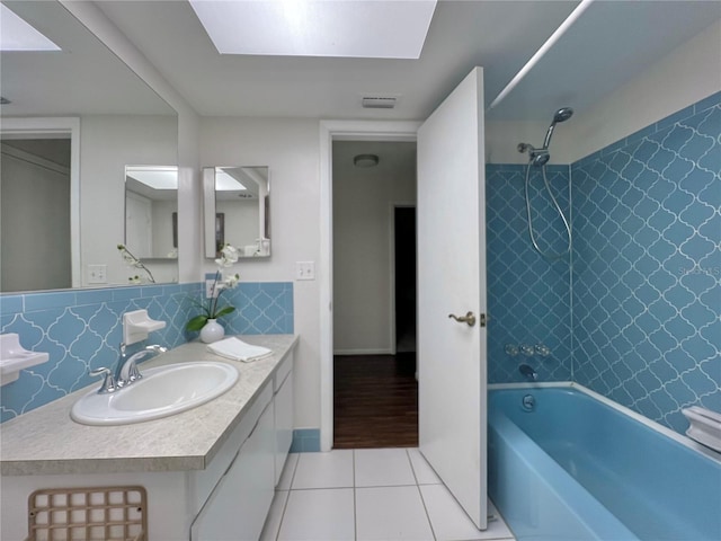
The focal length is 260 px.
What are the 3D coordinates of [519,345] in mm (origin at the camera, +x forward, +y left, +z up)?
(1741, -1062, -499)

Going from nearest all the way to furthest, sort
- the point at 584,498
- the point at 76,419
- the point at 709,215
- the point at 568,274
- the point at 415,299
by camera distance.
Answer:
the point at 76,419, the point at 584,498, the point at 709,215, the point at 568,274, the point at 415,299

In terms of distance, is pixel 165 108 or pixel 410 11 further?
pixel 165 108

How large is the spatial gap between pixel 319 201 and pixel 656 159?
177 cm

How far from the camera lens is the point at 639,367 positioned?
1.35 meters

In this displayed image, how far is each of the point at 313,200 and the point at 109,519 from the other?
5.05 ft

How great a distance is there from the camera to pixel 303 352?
5.63 feet

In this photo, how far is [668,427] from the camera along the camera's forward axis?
1231 mm

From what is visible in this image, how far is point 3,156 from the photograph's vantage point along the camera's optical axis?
2.37ft

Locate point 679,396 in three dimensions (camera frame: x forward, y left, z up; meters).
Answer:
(1.19, -1.45, -0.57)

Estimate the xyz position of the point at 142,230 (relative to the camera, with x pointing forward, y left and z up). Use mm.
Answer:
(1219, 1016, 186)

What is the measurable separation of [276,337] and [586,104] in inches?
93.9

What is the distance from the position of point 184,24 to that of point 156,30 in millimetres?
136

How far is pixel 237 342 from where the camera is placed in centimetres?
141

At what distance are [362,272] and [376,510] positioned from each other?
2647 millimetres

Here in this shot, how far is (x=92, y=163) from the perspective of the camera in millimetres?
963

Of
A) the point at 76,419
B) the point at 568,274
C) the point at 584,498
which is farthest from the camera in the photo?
the point at 568,274

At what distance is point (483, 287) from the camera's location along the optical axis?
1127mm

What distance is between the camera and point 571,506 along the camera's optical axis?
2.94ft

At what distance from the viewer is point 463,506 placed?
1241 millimetres

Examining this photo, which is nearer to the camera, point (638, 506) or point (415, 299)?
point (638, 506)

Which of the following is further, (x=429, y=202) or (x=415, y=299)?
(x=415, y=299)

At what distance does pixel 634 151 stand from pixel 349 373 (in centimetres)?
290
